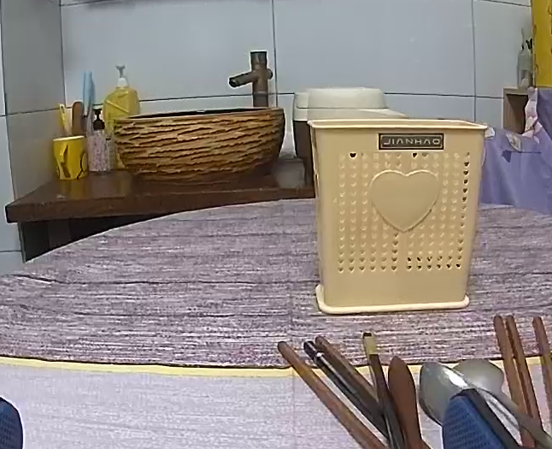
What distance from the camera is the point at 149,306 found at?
44.9 cm

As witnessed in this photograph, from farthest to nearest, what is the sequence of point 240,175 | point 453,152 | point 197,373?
point 240,175
point 453,152
point 197,373

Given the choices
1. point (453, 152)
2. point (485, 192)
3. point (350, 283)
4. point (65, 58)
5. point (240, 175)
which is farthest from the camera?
point (65, 58)

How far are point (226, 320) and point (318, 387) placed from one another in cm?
13.1

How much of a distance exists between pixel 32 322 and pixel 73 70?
1116 millimetres

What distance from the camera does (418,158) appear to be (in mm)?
394

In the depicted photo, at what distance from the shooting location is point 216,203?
3.238ft

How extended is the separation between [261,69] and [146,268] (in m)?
0.884

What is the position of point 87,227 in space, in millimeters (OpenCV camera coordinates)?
(-385, 5, 1028)

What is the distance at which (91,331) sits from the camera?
400 millimetres

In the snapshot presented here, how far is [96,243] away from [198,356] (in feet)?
1.102

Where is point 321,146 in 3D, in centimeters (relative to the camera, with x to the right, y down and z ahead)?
(3.5, -5.9, 39.3)

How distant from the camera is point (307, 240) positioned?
0.632 meters

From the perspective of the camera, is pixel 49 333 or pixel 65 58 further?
pixel 65 58

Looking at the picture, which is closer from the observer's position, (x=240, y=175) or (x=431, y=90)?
(x=240, y=175)

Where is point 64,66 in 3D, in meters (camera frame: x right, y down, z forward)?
(-0.581, -0.448, 1.332)

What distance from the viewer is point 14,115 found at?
1013 millimetres

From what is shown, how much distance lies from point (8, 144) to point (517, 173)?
1055mm

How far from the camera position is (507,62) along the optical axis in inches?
56.42

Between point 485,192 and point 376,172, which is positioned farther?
point 485,192

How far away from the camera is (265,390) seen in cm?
31.8

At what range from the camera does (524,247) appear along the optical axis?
57.9 centimetres

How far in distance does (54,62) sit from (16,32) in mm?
253
